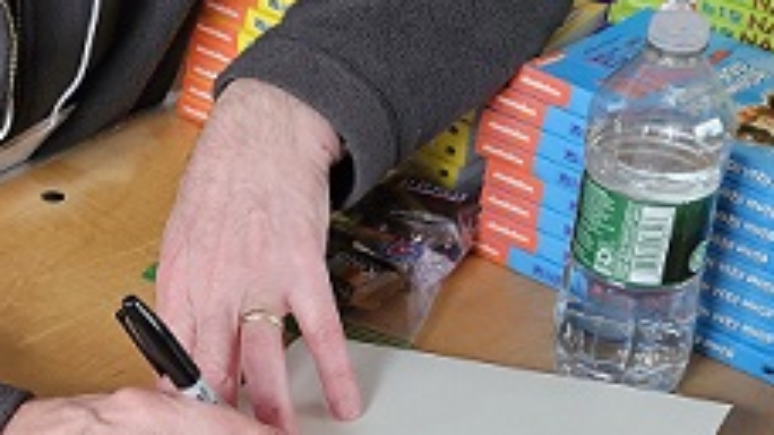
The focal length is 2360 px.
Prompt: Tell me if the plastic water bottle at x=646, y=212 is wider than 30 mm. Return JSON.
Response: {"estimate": true}

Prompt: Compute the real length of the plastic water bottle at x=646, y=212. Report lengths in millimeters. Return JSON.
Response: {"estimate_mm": 189}

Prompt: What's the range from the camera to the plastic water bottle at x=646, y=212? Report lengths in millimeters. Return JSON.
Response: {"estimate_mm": 1089}

